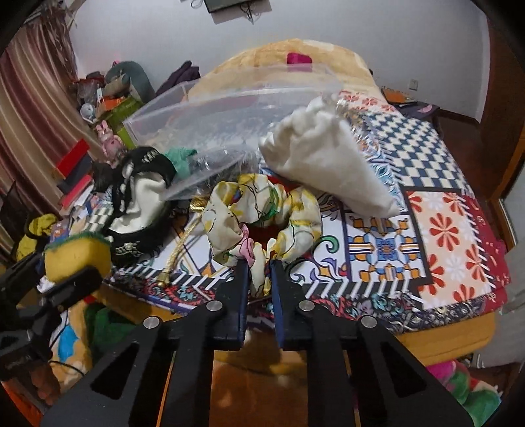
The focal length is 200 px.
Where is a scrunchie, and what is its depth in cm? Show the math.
Position in the image: (258, 202)
Edge pixels: (216, 185), (296, 258)
Size in pixels = √((296 - 216)² + (258 - 185)²) = 108 px
Real size ≈ 7.0 cm
Depth = focal length × real size / size in pixels = 200 × 7.0 / 108 = 13.0 cm
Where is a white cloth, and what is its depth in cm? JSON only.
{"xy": [312, 148], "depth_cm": 12.2}
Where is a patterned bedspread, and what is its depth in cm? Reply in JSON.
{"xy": [407, 286], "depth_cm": 10.7}
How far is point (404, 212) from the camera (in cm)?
14.4
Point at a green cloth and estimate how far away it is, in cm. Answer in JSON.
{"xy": [176, 154], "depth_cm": 18.3}
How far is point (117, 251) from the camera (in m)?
0.154
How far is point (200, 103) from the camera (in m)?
0.169
